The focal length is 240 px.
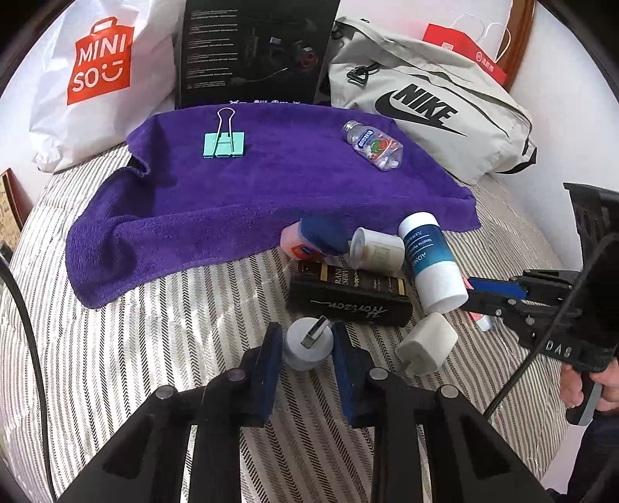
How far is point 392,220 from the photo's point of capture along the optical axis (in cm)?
17.4

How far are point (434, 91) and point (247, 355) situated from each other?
39.5 centimetres

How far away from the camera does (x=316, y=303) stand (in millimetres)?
134

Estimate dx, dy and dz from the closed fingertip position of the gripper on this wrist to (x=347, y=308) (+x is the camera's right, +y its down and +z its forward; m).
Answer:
(0.025, -0.012, 0.004)

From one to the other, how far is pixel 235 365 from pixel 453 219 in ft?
0.756

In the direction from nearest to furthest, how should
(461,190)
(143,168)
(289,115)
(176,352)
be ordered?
(176,352), (143,168), (461,190), (289,115)

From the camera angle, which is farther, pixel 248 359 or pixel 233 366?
pixel 233 366

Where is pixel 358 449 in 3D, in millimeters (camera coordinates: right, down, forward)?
(28, 97, 98)

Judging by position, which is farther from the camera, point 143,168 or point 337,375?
point 143,168

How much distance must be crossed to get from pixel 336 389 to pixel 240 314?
6.9 centimetres

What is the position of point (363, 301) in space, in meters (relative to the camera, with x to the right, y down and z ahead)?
(0.033, 0.019, 0.134)

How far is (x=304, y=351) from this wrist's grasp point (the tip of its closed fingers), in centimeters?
2.7

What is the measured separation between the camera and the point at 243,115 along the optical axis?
0.239 m

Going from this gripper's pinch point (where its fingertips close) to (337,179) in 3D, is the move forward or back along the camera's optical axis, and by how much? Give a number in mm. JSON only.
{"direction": "forward", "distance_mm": 88}

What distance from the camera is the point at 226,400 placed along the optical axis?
0.064 metres

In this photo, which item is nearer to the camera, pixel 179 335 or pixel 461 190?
pixel 179 335

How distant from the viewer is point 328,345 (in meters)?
0.107

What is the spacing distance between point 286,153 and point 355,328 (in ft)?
0.615

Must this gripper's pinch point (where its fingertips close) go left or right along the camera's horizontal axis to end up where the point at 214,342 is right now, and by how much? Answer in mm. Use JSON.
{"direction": "left", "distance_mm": 50}

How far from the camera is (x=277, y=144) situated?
0.786 feet

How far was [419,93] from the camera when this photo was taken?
0.248m

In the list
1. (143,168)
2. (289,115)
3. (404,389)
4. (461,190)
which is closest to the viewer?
(404,389)

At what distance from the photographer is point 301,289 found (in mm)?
132

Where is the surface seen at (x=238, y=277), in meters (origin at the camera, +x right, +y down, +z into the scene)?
(-0.043, 0.006, 0.146)

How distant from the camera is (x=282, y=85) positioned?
275 millimetres

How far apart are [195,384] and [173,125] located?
269mm

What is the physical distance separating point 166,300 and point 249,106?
0.245m
